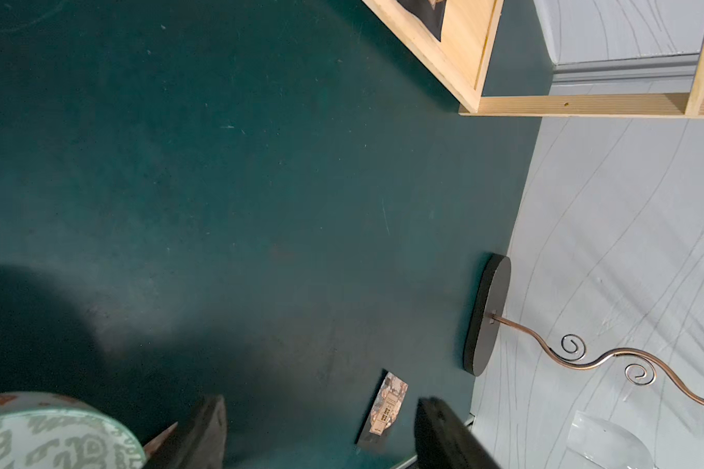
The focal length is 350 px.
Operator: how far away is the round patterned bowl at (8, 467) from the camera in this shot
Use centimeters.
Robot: 16.3cm
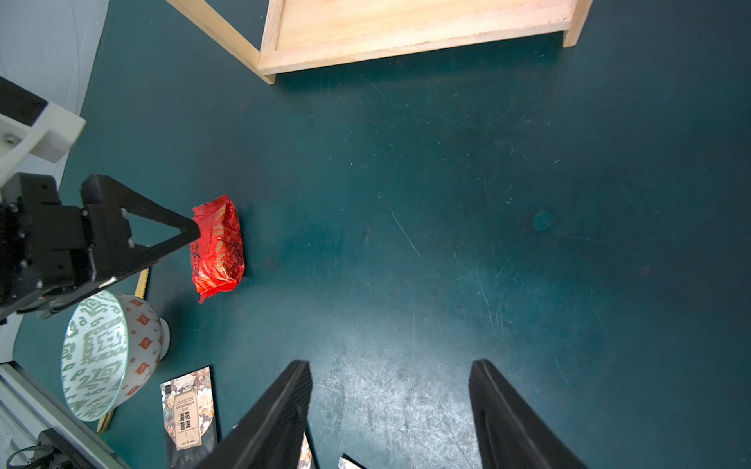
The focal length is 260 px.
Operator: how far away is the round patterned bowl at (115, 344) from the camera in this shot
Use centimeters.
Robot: 31.1cm
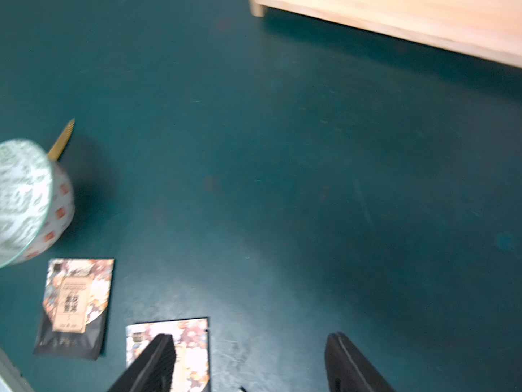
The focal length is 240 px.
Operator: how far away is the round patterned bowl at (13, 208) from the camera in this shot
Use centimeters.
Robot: 26.4cm
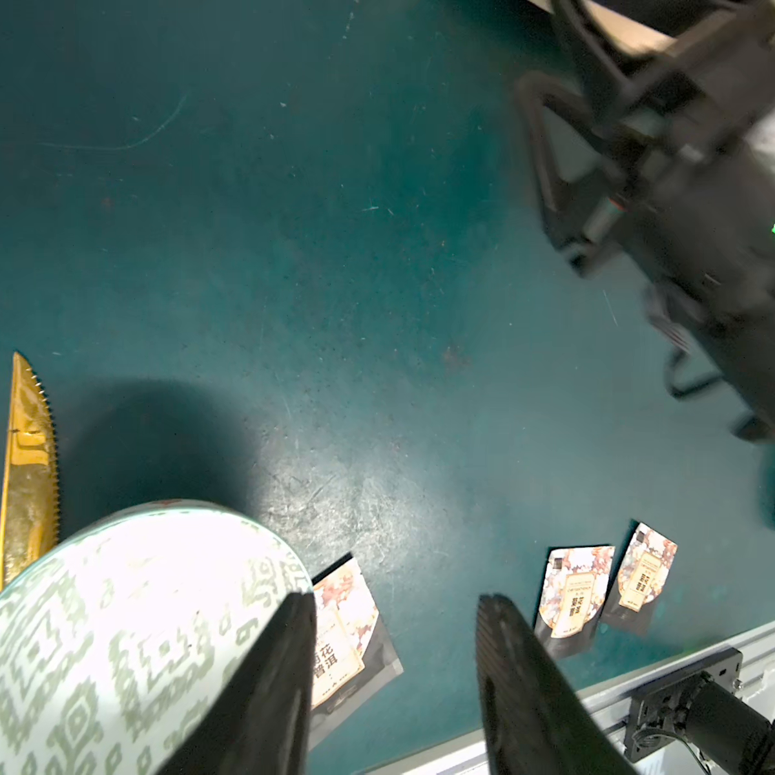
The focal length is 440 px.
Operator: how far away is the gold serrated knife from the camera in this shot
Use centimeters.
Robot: 17.7cm
